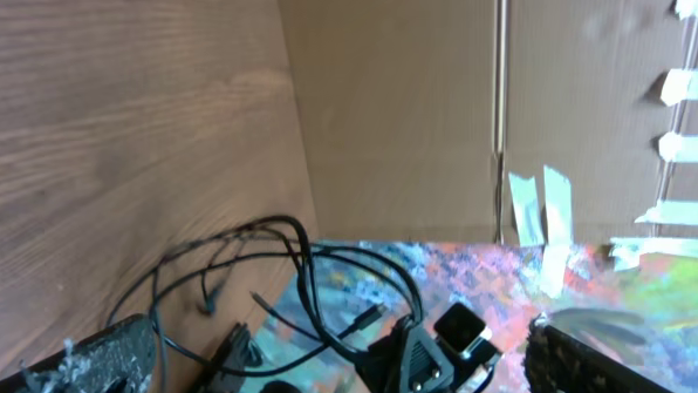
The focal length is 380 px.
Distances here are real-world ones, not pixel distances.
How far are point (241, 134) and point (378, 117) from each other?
32.3 cm

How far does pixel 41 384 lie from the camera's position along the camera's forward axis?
0.061 meters

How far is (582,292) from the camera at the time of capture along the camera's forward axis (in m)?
0.901

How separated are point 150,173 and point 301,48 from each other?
49.3 cm

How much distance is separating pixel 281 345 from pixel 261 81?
0.873m

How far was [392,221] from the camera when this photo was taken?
939mm

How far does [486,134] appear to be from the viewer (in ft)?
2.628

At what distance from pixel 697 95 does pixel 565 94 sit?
0.212m

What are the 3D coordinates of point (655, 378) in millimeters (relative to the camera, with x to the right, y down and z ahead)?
(763, 453, 941)

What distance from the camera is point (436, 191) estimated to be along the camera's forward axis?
0.881m

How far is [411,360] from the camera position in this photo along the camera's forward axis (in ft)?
1.048

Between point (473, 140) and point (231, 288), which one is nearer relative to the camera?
point (231, 288)

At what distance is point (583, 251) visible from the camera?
86.2 cm

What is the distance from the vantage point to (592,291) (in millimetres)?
892

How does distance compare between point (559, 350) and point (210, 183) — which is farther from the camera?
point (210, 183)

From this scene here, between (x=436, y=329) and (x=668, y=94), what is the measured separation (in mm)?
656

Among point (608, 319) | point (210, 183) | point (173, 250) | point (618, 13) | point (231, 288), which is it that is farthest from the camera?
point (608, 319)

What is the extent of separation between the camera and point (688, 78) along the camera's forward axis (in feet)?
2.212

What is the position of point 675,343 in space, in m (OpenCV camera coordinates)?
(0.766, 0.344, 0.889)

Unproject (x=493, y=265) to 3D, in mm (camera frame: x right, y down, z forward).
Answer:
(356, 171, 937)

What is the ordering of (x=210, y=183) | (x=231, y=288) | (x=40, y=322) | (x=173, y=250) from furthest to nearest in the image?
(x=231, y=288) → (x=210, y=183) → (x=173, y=250) → (x=40, y=322)

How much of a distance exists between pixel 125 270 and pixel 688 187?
972 millimetres

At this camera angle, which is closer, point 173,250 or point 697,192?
point 173,250
